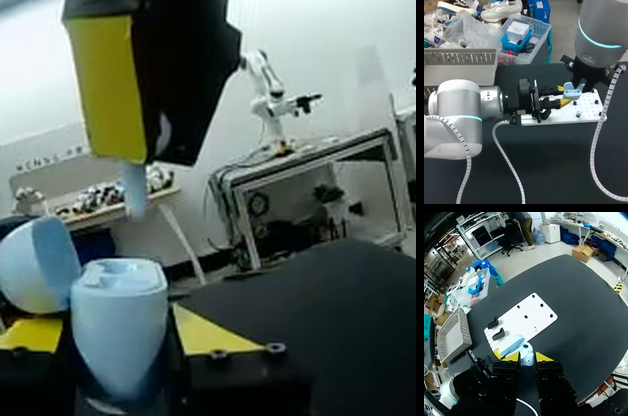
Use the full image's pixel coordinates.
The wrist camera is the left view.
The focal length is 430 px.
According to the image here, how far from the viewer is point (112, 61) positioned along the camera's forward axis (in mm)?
96

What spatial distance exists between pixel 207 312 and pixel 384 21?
131.97 inches

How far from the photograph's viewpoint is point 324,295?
515mm

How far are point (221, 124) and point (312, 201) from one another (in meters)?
0.87

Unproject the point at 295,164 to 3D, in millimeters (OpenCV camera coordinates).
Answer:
(468, -219, 2224)

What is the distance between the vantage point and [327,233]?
9.255 feet

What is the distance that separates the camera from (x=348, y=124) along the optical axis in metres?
3.09

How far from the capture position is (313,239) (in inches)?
110.88

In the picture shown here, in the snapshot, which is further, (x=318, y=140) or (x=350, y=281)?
(x=318, y=140)

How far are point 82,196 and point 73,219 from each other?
38.9 centimetres

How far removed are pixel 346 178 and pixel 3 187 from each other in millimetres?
2624

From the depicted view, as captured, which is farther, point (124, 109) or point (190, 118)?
point (190, 118)

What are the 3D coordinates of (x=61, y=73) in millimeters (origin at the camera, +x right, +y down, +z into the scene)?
(-1095, -1012, 2975)

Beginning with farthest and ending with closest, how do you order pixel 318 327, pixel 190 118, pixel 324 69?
pixel 324 69 → pixel 318 327 → pixel 190 118

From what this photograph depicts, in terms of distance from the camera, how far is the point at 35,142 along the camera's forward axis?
299.6 centimetres

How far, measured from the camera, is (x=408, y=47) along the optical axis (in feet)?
10.23

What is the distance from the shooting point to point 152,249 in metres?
3.00

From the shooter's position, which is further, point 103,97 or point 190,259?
point 190,259

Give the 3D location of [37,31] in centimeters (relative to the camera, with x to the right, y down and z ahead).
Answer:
(-131.0, -137.6, 293.2)

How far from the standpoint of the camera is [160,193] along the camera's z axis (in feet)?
8.56

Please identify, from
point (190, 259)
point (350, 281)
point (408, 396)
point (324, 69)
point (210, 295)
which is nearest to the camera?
point (408, 396)

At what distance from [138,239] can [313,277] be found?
2.48 m

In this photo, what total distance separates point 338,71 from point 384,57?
466mm
